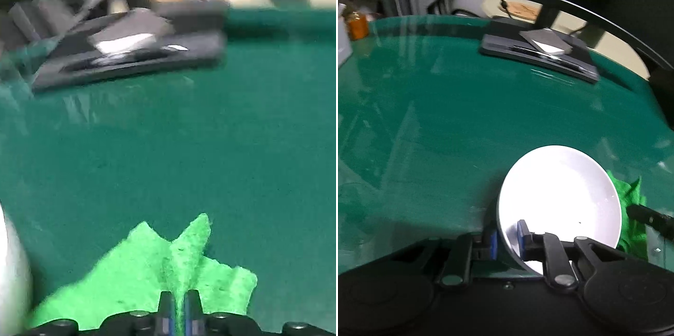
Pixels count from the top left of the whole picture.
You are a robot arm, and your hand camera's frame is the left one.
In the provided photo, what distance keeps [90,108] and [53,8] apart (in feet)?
4.080

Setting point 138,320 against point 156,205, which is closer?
point 138,320

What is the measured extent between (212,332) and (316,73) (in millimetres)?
265

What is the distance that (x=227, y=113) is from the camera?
0.275m

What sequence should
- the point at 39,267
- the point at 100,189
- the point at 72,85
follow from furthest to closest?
the point at 72,85 → the point at 100,189 → the point at 39,267

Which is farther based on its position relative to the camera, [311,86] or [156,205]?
[311,86]

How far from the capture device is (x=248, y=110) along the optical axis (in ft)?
0.892

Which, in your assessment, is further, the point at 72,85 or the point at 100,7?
the point at 100,7

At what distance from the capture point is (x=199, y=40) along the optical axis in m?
0.347

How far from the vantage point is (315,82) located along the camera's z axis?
0.279 m

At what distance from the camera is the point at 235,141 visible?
0.251 m

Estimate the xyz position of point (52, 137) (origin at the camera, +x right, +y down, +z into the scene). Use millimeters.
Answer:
(-109, -31, 320)

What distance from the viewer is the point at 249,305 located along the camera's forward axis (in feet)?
0.541

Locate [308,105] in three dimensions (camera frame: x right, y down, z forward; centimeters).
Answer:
(11.0, -5.2, 26.0)

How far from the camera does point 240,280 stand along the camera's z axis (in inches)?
6.16

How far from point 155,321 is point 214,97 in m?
0.230

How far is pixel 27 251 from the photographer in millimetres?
230

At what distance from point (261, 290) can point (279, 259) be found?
21mm

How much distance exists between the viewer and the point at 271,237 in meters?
0.189

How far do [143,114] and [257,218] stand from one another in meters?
0.147

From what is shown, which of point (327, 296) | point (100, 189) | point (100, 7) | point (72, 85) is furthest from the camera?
point (100, 7)

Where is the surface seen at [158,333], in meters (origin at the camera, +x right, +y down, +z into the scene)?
(-0.003, 0.045, 0.089)

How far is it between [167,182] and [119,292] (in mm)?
99
